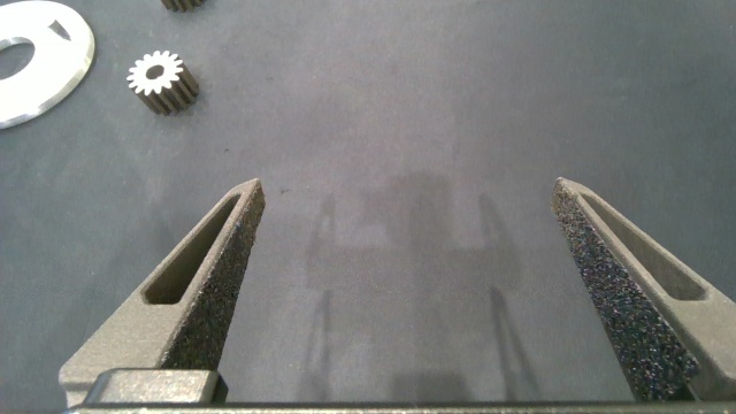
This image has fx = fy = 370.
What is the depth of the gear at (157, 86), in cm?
26.9
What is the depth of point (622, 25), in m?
0.297
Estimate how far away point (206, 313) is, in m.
0.081
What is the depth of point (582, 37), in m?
0.294
